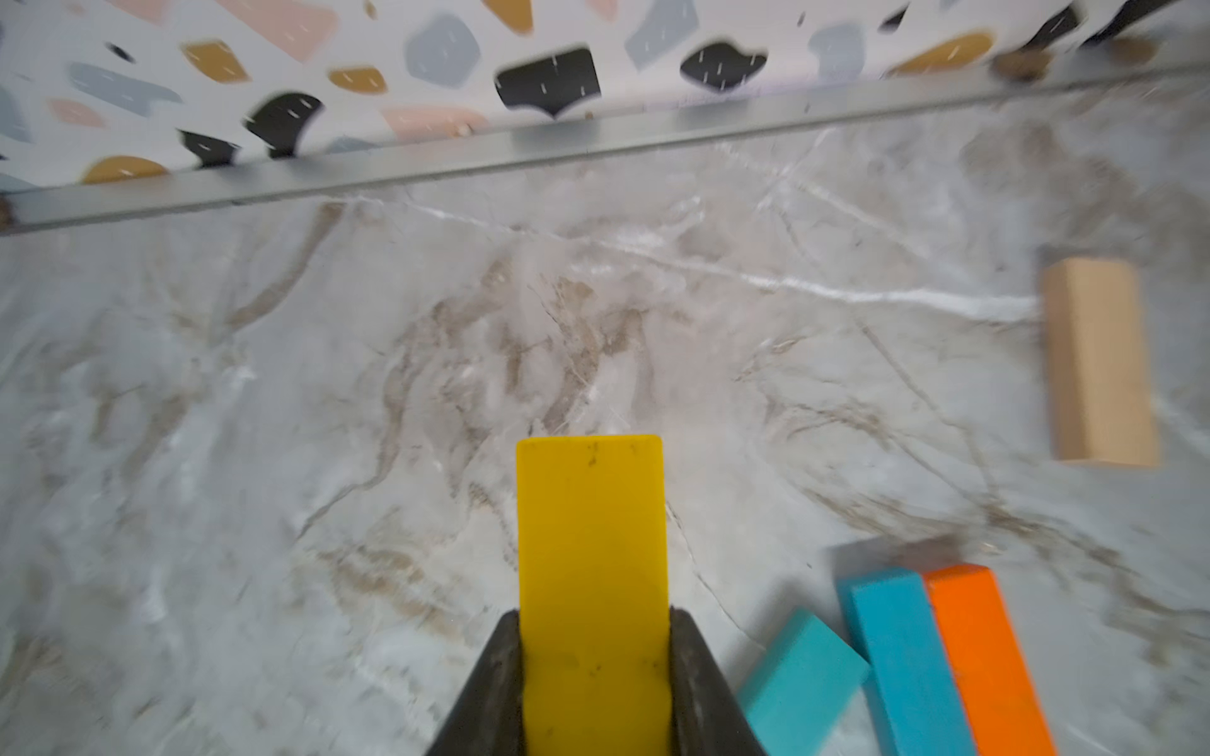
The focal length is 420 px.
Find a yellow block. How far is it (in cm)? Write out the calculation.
Position in the image: (590, 484)
Edges: (520, 598), (667, 595)
Size in pixels = √((667 - 520)² + (598 - 595)²) = 147 px
True size ≈ 2.8 cm
Distance = focal length × true size / size in pixels = 420 × 2.8 / 147 = 8.0 cm
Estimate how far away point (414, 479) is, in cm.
20.5
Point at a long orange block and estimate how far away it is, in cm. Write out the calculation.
Position in the image: (1006, 717)
Edges: (955, 677), (1020, 654)
Size in pixels = √((1020 - 955)² + (677 - 654)²) = 69 px
True size ≈ 2.9 cm
Distance = focal length × true size / size in pixels = 420 × 2.9 / 69 = 17.7 cm
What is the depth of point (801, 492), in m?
0.200
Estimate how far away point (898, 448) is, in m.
0.204
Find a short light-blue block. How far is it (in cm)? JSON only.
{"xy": [796, 694], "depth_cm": 16.9}
